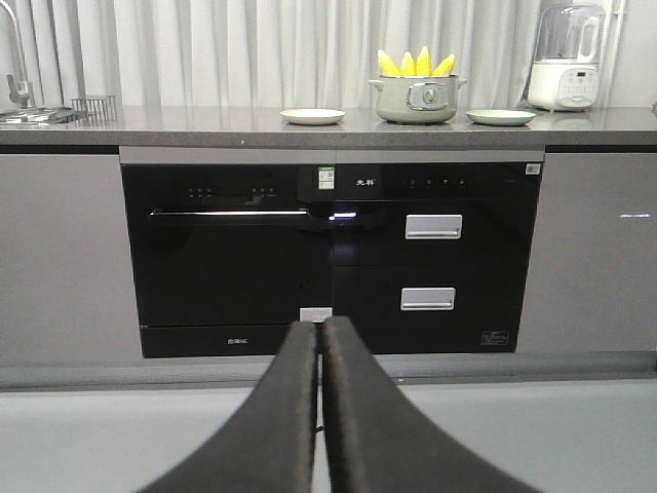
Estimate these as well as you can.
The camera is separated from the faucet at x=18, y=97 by 1.79 metres.
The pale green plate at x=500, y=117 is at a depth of 1.46 metres.
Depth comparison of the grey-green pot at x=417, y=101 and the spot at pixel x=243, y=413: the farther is the grey-green pot at x=417, y=101.
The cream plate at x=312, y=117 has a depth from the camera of 1.46 metres.
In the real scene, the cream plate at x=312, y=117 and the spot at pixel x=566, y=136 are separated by 0.70 metres, point to point.
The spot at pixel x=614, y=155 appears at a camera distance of 1.44 metres.
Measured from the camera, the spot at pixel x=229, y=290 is 1.53 metres away.
